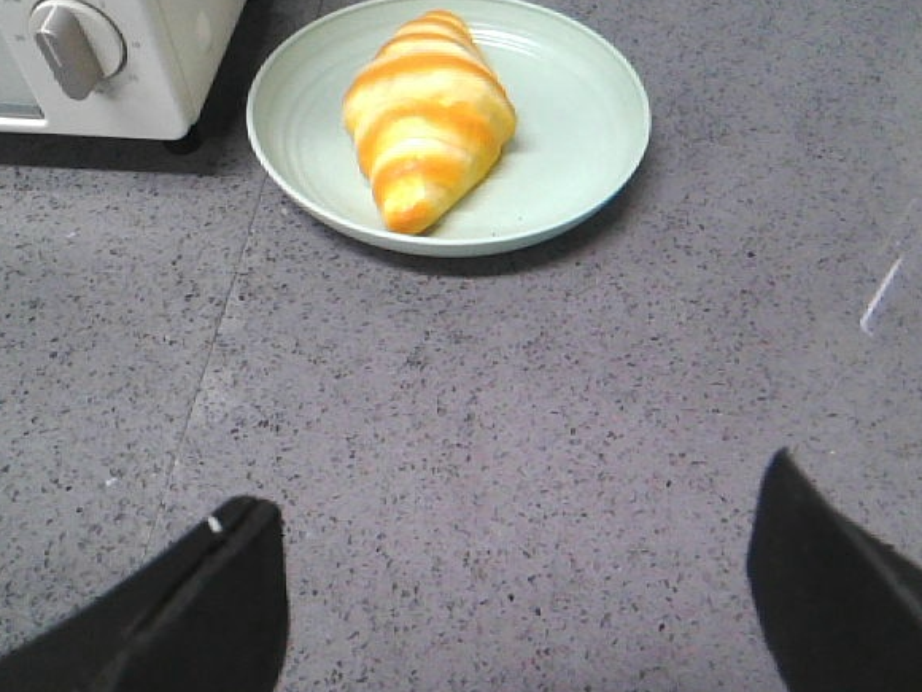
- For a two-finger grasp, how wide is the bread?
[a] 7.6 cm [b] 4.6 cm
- a
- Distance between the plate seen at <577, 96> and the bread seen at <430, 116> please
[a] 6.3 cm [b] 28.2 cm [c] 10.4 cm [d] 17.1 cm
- c
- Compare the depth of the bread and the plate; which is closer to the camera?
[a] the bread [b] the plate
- a
